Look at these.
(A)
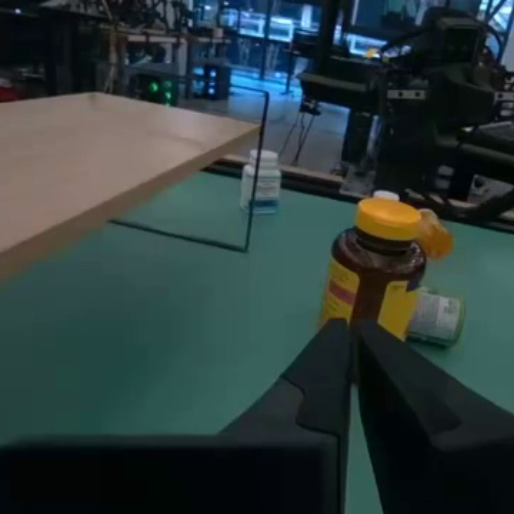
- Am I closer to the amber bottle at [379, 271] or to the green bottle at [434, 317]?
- The amber bottle
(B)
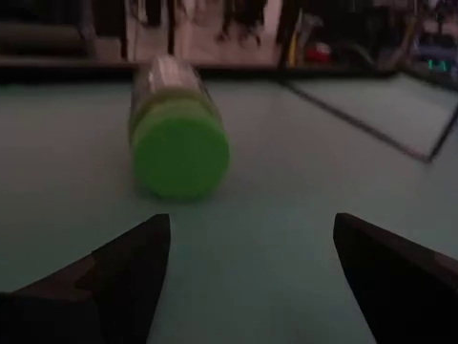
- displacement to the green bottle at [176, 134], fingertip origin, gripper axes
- Left: 0.033m, up: 0.023m, forward: 0.050m
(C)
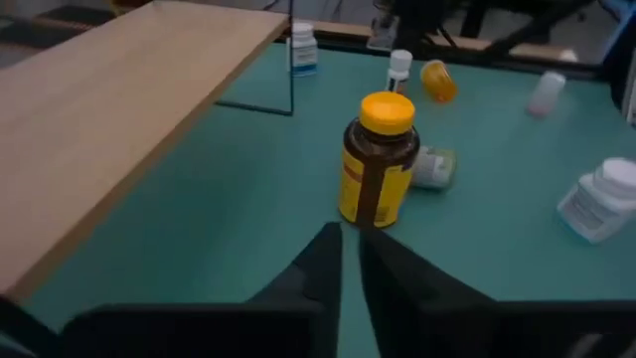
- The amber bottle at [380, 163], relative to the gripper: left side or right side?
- Right
